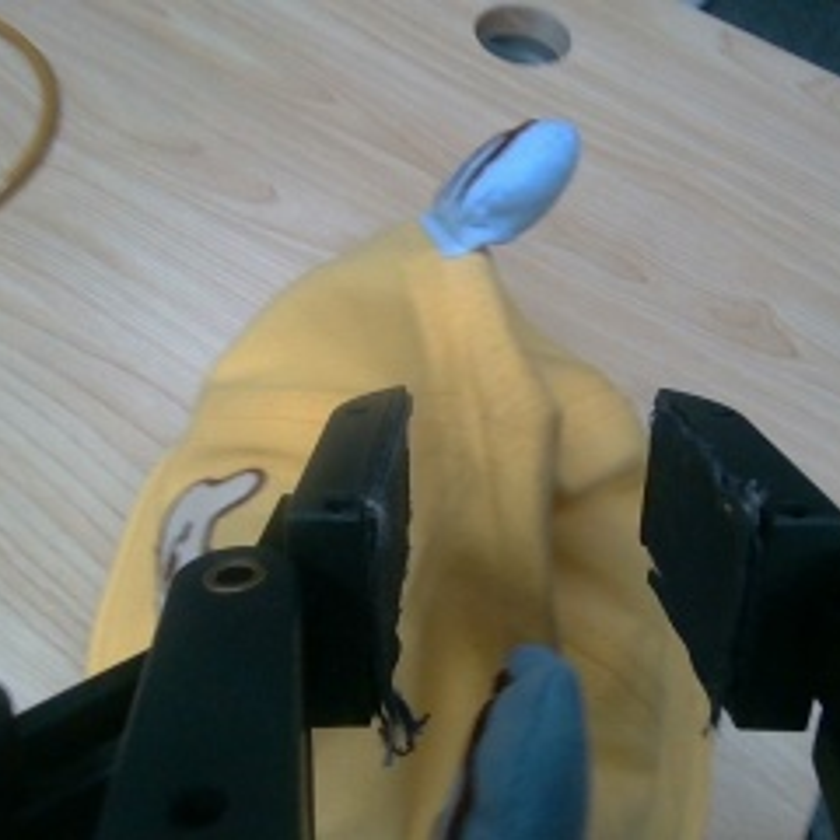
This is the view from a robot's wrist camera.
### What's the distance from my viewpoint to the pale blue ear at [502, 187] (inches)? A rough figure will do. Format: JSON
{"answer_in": 6}

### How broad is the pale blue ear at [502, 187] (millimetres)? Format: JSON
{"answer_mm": 18}

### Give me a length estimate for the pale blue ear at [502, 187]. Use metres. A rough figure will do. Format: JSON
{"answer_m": 0.04}

